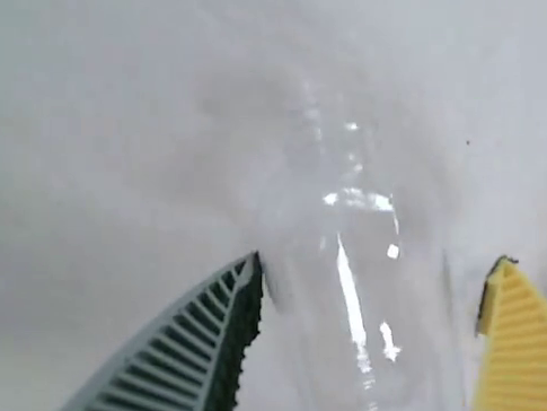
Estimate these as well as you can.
Query: From where this photo was taken, how far away is the spot at pixel (258, 132) in millimeters?
Result: 120
Query: From the spot at pixel (61, 206), how far is the spot at pixel (458, 157) in millimeters?
Result: 98
Query: Find the real distance, not the image one, between the spot at pixel (467, 98) and the spot at pixel (95, 68). (Unit: millimeters)
Result: 84
